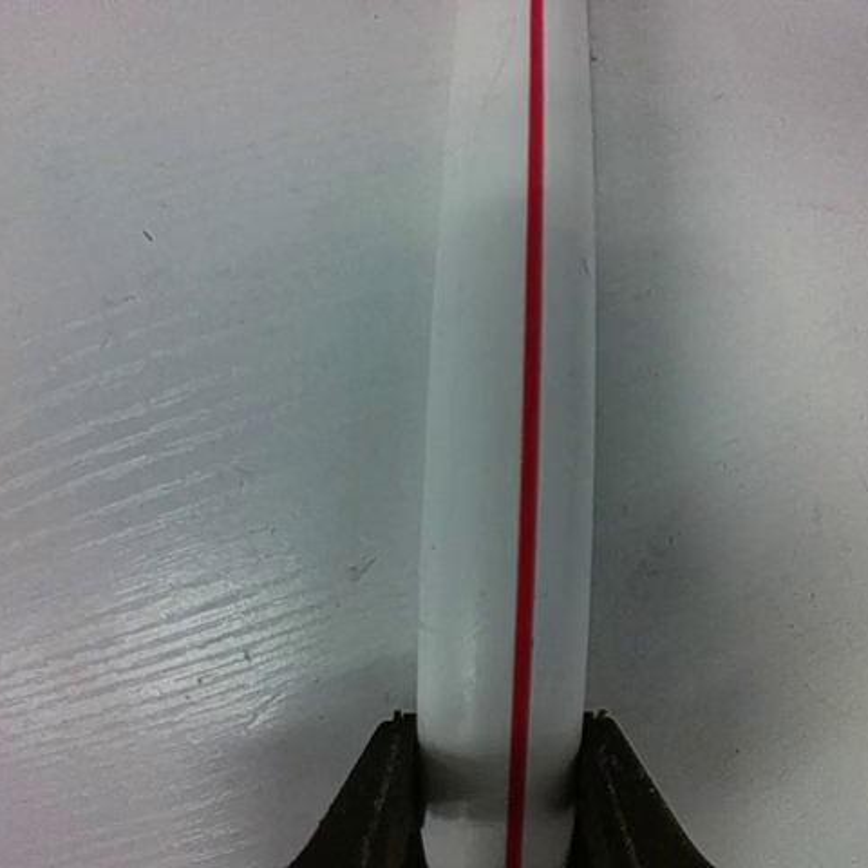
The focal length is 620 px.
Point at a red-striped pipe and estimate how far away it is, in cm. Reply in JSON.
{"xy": [507, 543], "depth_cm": 10.0}
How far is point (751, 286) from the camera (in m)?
0.120
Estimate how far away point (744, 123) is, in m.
0.126
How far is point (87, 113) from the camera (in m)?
0.098
